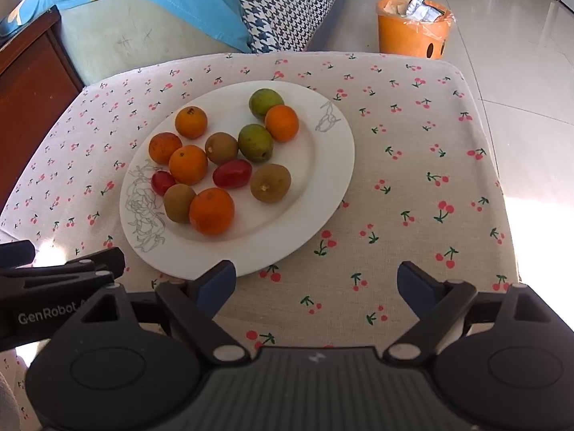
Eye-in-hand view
For the white plate near (263, 234) to get to the orange bin near (401, 35), it must be dragged across the image to the right.
Moving the orange bin near (401, 35) over to the green fruit near (254, 139) requires a horizontal shift in the frame to the left.
The depth of the orange bin near (401, 35) relative to the white plate near (263, 234), from the camera's perspective: farther.
If the robot picked up the orange bin near (401, 35), it would carry it to the red tomato near (234, 174) by moving it to the left in the frame.
Camera depth of the orange bin near (401, 35) relative to the red tomato near (234, 174): farther.
the depth move for the green fruit near (254, 139) to reach the orange bin near (401, 35), relative to the camera, is farther
For the green fruit near (254, 139) versus the orange bin near (401, 35) in the camera frame, the vertical direction is down.
